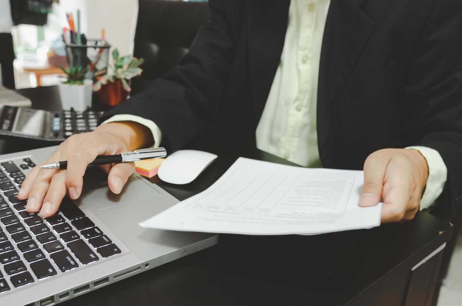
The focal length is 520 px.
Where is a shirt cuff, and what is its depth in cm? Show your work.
Location: (433, 175)
Edges: (431, 148), (432, 204)
Apparent size = √((432 - 431)² + (204 - 148)²) = 56 px
Real size ≈ 6.8 cm
Distance = focal length × real size / apparent size = 520 × 6.8 / 56 = 63.1 cm
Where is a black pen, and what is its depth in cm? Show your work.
Location: (116, 158)
Edges: (41, 168), (166, 152)
Apparent size = √((166 - 41)² + (168 - 152)²) = 126 px
Real size ≈ 14.7 cm
Distance = focal length × real size / apparent size = 520 × 14.7 / 126 = 60.7 cm
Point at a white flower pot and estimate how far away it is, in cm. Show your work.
Location: (76, 96)
Edges: (61, 97), (91, 93)
Apparent size = √((91 - 61)² + (97 - 93)²) = 30 px
Real size ≈ 5.5 cm
Distance = focal length × real size / apparent size = 520 × 5.5 / 30 = 95.3 cm
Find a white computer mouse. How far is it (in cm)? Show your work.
Location: (184, 166)
Edges: (157, 175), (215, 155)
Apparent size = √((215 - 157)² + (175 - 155)²) = 61 px
Real size ≈ 7.5 cm
Distance = focal length × real size / apparent size = 520 × 7.5 / 61 = 63.9 cm
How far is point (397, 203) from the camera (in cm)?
52.0
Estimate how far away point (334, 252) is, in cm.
51.0
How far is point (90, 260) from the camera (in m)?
0.449
